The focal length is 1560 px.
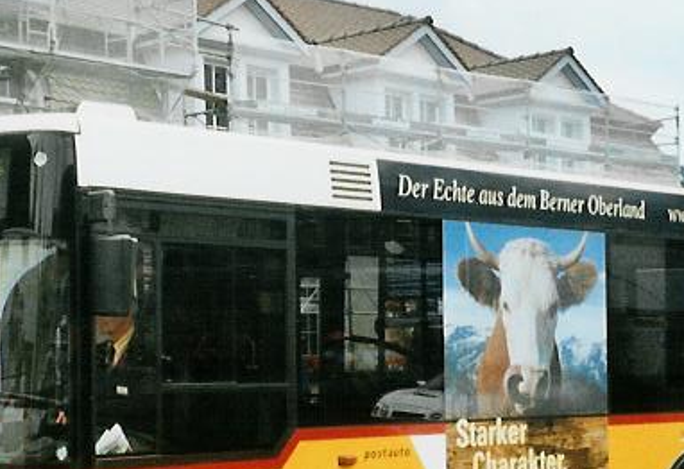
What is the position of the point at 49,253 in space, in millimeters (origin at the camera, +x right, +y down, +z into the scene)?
(-1474, 95, 7856)

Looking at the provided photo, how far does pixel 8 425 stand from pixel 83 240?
1.00 meters

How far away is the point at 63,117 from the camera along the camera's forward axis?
26.4ft

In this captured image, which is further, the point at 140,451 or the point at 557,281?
the point at 557,281

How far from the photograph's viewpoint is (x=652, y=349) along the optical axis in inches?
460

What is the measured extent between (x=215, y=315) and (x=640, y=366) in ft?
13.7

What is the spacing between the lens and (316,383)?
9.11 meters

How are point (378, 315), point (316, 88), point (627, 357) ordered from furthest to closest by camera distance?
point (316, 88) > point (627, 357) > point (378, 315)

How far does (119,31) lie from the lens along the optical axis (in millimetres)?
27856

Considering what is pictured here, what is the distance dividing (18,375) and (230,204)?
164cm

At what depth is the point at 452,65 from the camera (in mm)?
48421

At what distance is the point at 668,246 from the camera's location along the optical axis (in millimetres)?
11935

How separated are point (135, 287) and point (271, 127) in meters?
27.9

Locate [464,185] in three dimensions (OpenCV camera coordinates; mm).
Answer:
(810, -324, 10356)

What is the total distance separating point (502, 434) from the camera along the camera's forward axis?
407 inches

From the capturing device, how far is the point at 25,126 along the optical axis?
8.02 meters

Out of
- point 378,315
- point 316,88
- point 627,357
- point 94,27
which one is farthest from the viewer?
point 316,88

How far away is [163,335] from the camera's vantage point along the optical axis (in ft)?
27.2

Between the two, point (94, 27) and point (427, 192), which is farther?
point (94, 27)

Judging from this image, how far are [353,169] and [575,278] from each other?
224 centimetres

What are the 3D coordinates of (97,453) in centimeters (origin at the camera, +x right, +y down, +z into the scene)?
(-124, 111, 786)

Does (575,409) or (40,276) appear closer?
(40,276)

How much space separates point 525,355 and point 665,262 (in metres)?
1.90
